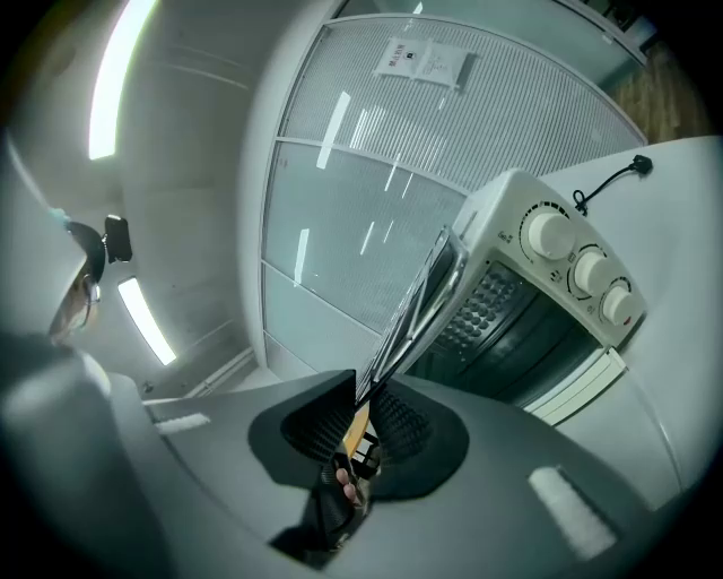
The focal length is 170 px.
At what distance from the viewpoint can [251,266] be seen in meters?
1.640

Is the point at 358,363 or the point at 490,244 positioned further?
the point at 358,363

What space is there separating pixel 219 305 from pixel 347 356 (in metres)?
2.362

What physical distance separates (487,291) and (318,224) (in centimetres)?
106.6

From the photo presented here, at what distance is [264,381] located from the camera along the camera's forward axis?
100.19 inches

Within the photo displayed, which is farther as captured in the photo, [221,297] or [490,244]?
[221,297]

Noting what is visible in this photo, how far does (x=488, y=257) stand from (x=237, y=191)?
6.619 ft

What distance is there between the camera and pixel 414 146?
2.274 feet

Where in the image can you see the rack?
(412, 302)

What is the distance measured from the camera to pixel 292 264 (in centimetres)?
137.2

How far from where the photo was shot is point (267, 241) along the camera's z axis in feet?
4.596

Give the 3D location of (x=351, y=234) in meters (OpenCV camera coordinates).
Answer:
(-0.077, -0.329, 1.040)

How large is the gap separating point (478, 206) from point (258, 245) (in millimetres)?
1744

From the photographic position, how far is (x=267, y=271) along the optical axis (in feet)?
5.140

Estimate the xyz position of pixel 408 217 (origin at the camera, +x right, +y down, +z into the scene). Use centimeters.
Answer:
(23.6, -37.2, 86.1)

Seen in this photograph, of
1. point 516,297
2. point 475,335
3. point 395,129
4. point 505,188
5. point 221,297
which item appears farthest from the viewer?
point 221,297

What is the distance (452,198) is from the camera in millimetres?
730

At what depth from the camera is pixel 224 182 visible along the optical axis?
1.316 m
